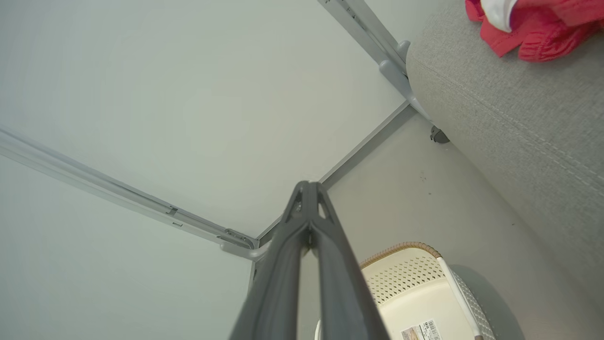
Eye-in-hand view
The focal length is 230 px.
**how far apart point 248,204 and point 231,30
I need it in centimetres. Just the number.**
67.1

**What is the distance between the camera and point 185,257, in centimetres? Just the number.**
87.1

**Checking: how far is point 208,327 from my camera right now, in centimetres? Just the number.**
77.9

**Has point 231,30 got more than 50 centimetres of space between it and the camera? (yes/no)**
yes

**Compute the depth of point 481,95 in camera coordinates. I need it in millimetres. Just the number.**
257

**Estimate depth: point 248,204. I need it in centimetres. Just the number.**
102.9

